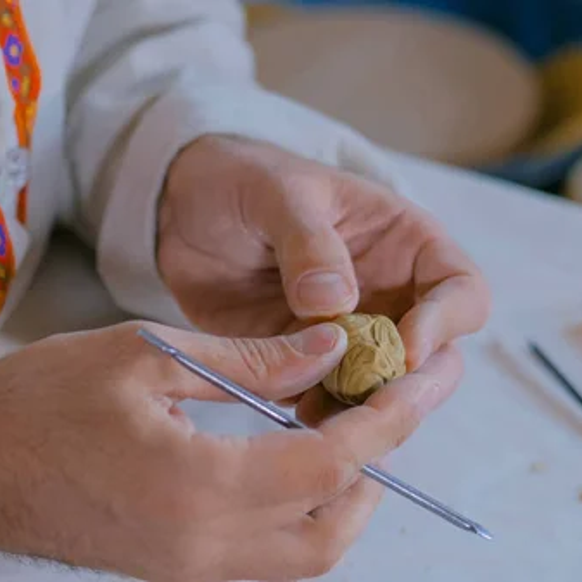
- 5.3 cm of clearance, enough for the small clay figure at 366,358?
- Yes
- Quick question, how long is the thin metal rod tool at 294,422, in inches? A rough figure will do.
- About 6 in
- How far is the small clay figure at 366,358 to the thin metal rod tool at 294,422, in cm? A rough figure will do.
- About 4 cm
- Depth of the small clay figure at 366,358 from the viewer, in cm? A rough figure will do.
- About 61 cm
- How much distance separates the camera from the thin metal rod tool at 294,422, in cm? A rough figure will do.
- About 58 cm
